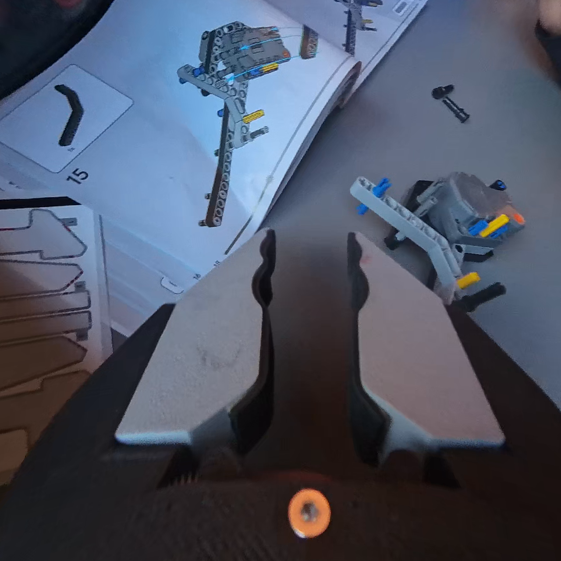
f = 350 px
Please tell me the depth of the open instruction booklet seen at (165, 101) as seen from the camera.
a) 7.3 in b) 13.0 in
a) 7.3 in
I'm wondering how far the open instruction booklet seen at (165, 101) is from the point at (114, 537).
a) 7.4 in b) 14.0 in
a) 7.4 in
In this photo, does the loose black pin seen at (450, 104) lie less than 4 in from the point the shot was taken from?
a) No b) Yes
a) No
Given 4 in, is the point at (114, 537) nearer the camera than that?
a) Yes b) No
a) Yes
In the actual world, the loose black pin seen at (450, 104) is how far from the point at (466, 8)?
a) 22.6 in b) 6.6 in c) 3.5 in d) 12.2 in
b) 6.6 in
